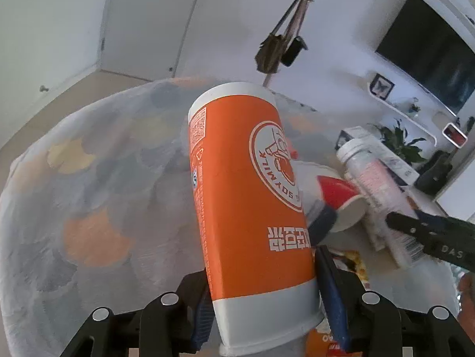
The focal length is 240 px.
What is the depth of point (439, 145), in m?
2.023
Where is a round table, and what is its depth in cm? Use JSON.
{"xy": [88, 208], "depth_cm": 15.1}
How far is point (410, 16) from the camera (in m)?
1.191
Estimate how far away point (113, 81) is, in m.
1.504
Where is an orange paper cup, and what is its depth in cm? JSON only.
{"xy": [249, 208], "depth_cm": 9.6}
